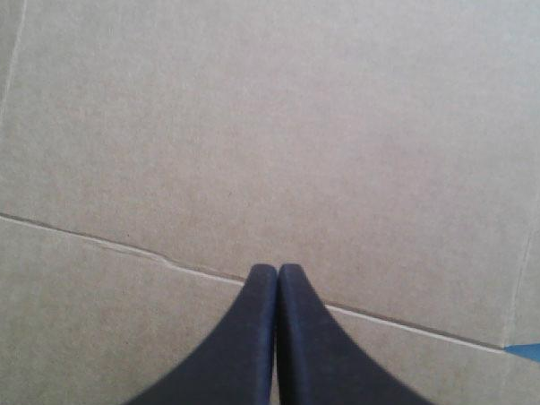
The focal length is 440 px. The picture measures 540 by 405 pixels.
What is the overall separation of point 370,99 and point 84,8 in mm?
153

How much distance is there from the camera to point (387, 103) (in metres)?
0.211

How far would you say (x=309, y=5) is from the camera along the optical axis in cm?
21.5

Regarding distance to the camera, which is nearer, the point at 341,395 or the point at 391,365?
the point at 341,395

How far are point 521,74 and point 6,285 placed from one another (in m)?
0.269

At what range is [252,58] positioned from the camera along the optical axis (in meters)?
0.217

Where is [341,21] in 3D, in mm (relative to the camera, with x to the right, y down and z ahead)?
(35, -89, 213)

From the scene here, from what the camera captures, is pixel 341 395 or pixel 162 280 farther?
pixel 162 280

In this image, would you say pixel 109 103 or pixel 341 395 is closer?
pixel 341 395

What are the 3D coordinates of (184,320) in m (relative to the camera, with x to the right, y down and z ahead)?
(-0.041, 0.056, 0.216)

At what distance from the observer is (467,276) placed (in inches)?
8.11

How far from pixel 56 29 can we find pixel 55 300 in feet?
0.453

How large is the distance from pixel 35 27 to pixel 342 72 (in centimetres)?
16.0

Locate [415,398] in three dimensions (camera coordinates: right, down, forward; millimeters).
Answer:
(21, 28, 66)

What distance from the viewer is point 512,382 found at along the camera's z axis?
202 mm

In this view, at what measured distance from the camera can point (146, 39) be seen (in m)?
0.222

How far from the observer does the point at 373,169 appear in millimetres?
211

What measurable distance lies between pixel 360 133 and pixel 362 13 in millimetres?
59

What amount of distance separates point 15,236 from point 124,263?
5.8cm

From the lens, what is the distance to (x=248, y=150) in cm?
21.6

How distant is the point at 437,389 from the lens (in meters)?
0.205
